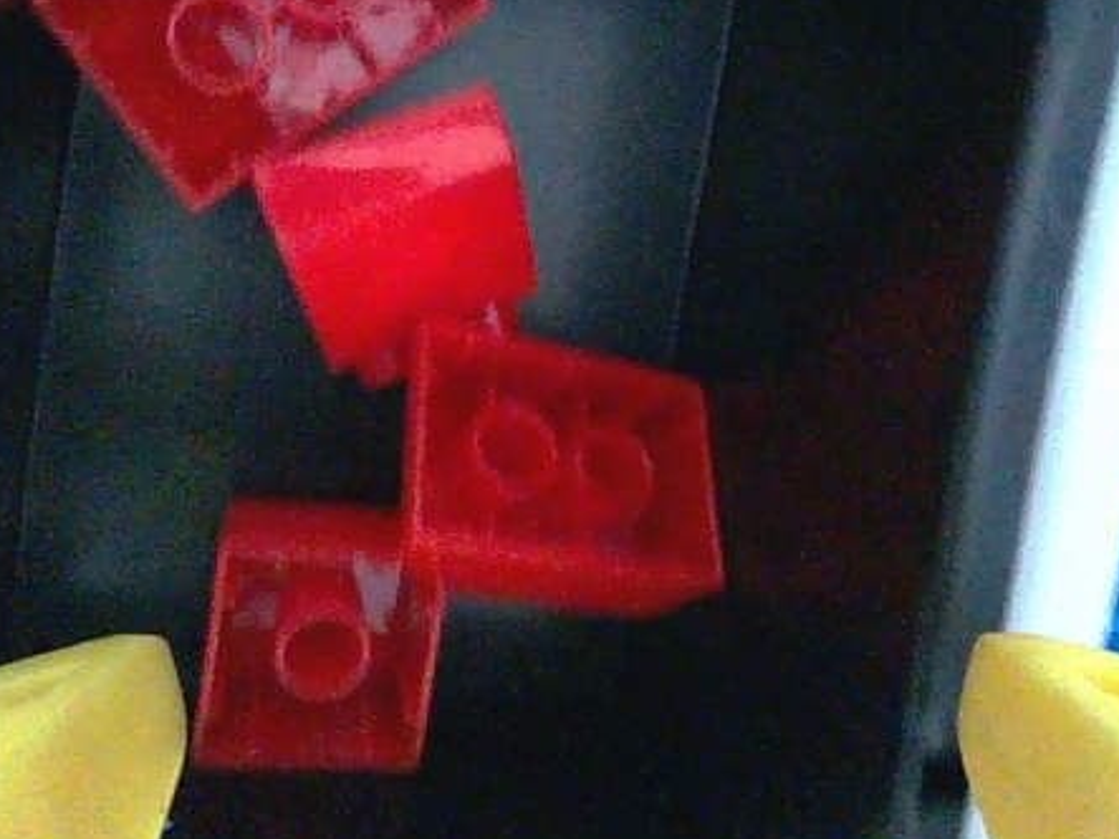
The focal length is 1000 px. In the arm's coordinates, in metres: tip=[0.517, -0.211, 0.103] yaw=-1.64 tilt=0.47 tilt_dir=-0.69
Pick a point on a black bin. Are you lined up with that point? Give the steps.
Black bin: pixel (1034, 208)
Where the gripper would land: (493, 570)
Offset right in the picture ≈ 0.046 m
Offset up in the picture ≈ 0.044 m
Picture right, in the arm's axes = (cos(yaw), sin(yaw)) = (cos(-1.64), sin(-1.64)) = (-0.069, -0.998)
Picture up, in the arm's axes = (-sin(yaw), cos(yaw)) = (0.998, -0.069)
Move = offset right * picture right + offset up * picture up = 0.046 * (-0.069, -0.998) + 0.044 * (0.998, -0.069) = (0.041, -0.049) m
Goal = tip + move = (0.517, -0.211) + (0.041, -0.049) = (0.558, -0.260) m
Length of the move = sqrt(0.041^2 + (-0.049)^2) = 0.064 m
Lined up (within 0.02 m)? 0.064 >= 0.02, so no
